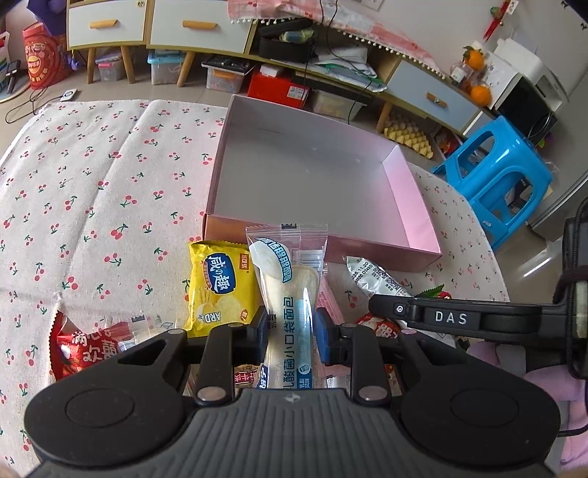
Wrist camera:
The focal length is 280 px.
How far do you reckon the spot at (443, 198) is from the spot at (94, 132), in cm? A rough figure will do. around 55 cm
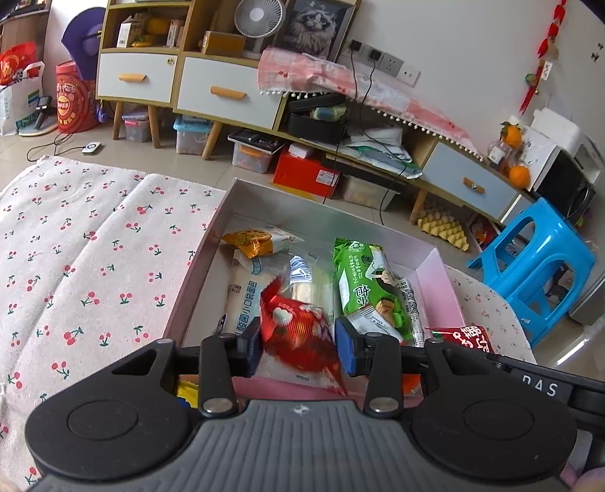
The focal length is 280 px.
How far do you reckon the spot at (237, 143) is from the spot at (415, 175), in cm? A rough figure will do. around 65 cm
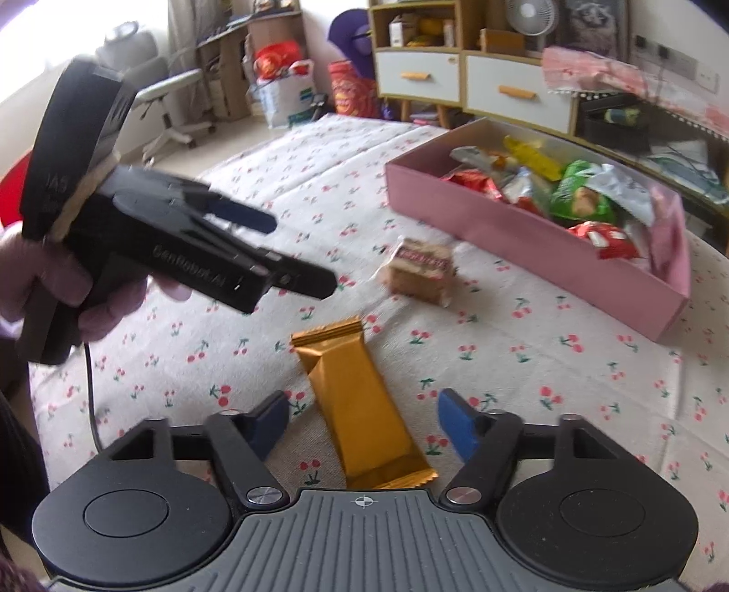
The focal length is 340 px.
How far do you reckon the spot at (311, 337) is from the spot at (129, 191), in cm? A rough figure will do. around 12 cm
